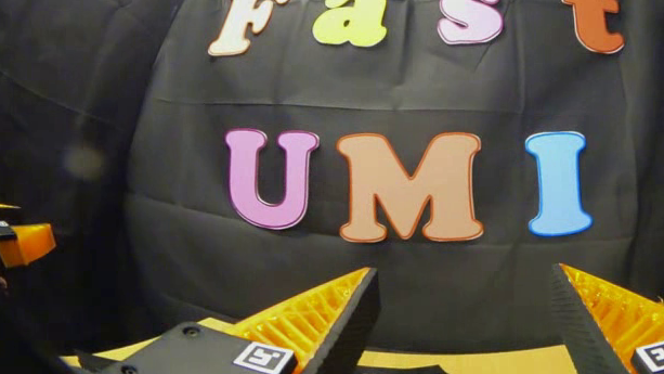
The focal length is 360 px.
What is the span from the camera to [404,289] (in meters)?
0.85

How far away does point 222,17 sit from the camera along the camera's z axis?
42.03 inches

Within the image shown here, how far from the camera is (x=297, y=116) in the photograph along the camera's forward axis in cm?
95.9

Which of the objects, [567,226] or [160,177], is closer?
[567,226]

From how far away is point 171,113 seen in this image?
1.05 meters

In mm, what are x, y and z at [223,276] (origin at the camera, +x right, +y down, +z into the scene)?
(-335, 297, 982)

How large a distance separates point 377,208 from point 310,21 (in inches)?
25.88

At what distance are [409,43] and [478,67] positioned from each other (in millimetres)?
210

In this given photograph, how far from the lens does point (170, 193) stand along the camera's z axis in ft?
3.35

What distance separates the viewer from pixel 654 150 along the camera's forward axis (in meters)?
0.66

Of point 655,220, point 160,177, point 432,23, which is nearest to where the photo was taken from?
point 655,220

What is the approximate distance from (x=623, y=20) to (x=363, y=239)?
1084 millimetres

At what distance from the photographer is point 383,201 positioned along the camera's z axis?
2.885 ft

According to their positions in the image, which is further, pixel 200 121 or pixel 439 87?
pixel 200 121

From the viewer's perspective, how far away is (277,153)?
954 millimetres

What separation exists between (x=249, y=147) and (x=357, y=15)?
0.53 m

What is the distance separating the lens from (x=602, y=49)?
0.72 m

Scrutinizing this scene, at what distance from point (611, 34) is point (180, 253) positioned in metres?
1.51

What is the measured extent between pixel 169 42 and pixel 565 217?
1.41 meters

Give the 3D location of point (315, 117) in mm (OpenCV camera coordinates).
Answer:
(-48, -207, 944)

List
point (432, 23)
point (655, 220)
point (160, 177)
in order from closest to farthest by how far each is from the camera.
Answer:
point (655, 220)
point (432, 23)
point (160, 177)

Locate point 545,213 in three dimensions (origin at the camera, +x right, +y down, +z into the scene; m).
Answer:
(0.510, 0.085, 0.757)

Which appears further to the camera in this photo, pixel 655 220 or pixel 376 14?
pixel 376 14
